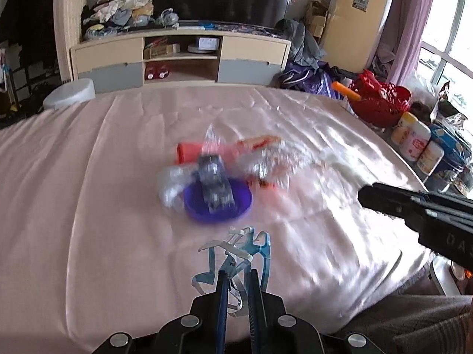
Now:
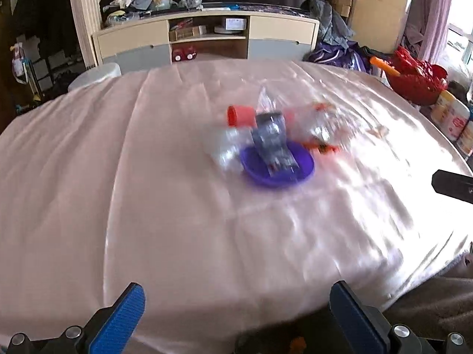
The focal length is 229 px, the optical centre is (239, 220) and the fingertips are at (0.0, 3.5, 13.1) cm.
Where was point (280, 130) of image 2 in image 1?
[218, 170]
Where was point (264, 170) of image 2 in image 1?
[204, 206]
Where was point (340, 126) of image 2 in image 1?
[279, 162]
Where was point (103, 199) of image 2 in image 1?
[65, 231]
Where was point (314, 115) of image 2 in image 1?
[253, 153]
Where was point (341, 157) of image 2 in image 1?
[282, 191]
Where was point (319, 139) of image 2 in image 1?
[256, 176]
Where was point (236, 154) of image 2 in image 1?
[179, 192]
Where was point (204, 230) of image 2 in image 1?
[148, 263]
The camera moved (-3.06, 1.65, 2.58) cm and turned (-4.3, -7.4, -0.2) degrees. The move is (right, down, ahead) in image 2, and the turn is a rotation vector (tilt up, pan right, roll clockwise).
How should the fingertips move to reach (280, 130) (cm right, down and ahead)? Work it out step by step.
Same point in image 1: (218, 170)
Lens distortion: too large to triangulate
Depth by eye ≈ 19.8 cm
Right of the camera ≈ 3.8 cm
Down from the camera ≈ -8.3 cm
Offset = (right, down, depth) - fingertips = (3.8, -8.3, 19.8) - (0.0, 3.5, 13.1) = (3.8, -11.8, 6.7) cm
Between the fingers? no
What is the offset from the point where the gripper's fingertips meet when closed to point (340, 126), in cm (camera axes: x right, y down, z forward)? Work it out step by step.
Same point in image 1: (279, 162)
Lens distortion: too large to triangulate
Depth by eye ≈ 20.8 cm
Right of the camera ≈ 10.5 cm
Down from the camera ≈ -9.8 cm
Offset = (right, down, depth) - fingertips = (10.5, -9.8, 20.8) - (0.0, 3.5, 13.1) = (10.5, -13.3, 7.7) cm
Between the fingers? no
